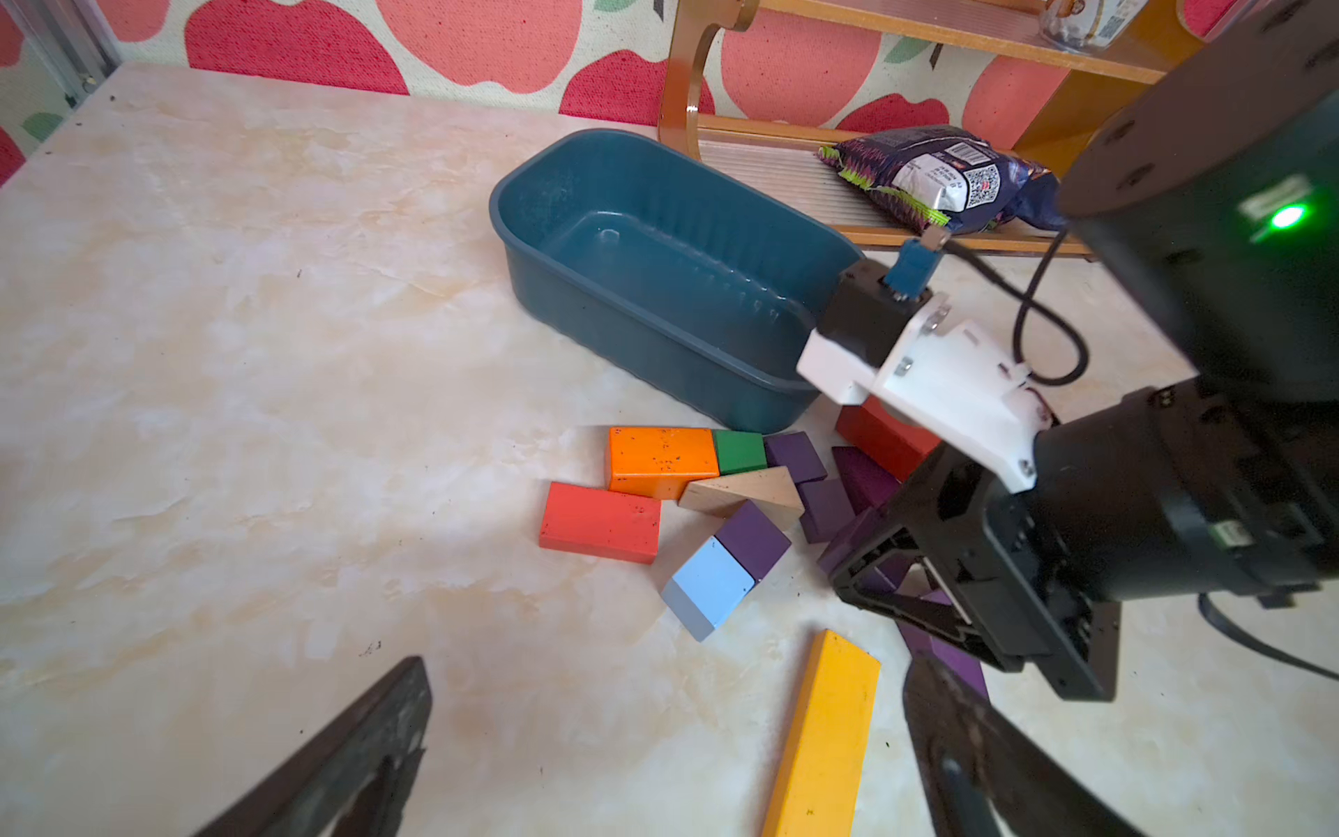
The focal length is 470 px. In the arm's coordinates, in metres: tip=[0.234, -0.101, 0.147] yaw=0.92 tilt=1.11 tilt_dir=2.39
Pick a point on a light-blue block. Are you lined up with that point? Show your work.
Light-blue block: at (708, 585)
Where the gripper would land if lowered vertically: (599, 728)
Offset right in the image ≈ 0.044 m
Offset up in the image ≈ 0.051 m
Image right, in the arm's axes = (cos(yaw), sin(yaw)) = (cos(0.92), sin(0.92)) = (0.606, 0.796)
Image up, in the arm's axes = (-sin(yaw), cos(yaw)) = (-0.796, 0.606)
Move = offset right × image right + offset up × image up = 0.044 × (0.606, 0.796) + 0.051 × (-0.796, 0.606) = (-0.014, 0.066) m
Target = tip + move = (0.234, -0.101) + (-0.014, 0.066) = (0.220, -0.035) m
Distance to move = √((-0.014)² + 0.066²) = 0.067 m
Lined up (within 0.02 m)? 0.067 ≥ 0.02, so no
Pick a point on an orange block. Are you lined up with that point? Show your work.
Orange block: at (657, 457)
Where the gripper would land if lowered vertically: (599, 728)
Offset right in the image ≈ 0.020 m
Offset up in the image ≈ 0.113 m
Image right, in the arm's axes = (cos(yaw), sin(yaw)) = (cos(0.92), sin(0.92)) = (0.606, 0.796)
Image up, in the arm's axes = (-sin(yaw), cos(yaw)) = (-0.796, 0.606)
Move = offset right × image right + offset up × image up = 0.020 × (0.606, 0.796) + 0.113 × (-0.796, 0.606) = (-0.078, 0.084) m
Target = tip + move = (0.234, -0.101) + (-0.078, 0.084) = (0.156, -0.017) m
Distance to move = √((-0.078)² + 0.084²) = 0.115 m
Lined up (within 0.02 m)? 0.115 ≥ 0.02, so no
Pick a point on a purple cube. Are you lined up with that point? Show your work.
Purple cube: at (750, 536)
Where the gripper would land if lowered vertically: (599, 728)
Offset right in the image ≈ 0.067 m
Offset up in the image ≈ 0.075 m
Image right, in the arm's axes = (cos(yaw), sin(yaw)) = (cos(0.92), sin(0.92)) = (0.606, 0.796)
Image up, in the arm's axes = (-sin(yaw), cos(yaw)) = (-0.796, 0.606)
Move = offset right × image right + offset up × image up = 0.067 × (0.606, 0.796) + 0.075 × (-0.796, 0.606) = (-0.019, 0.099) m
Target = tip + move = (0.234, -0.101) + (-0.019, 0.099) = (0.215, -0.002) m
Distance to move = √((-0.019)² + 0.099²) = 0.101 m
Lined up (within 0.02 m)? 0.101 ≥ 0.02, so no
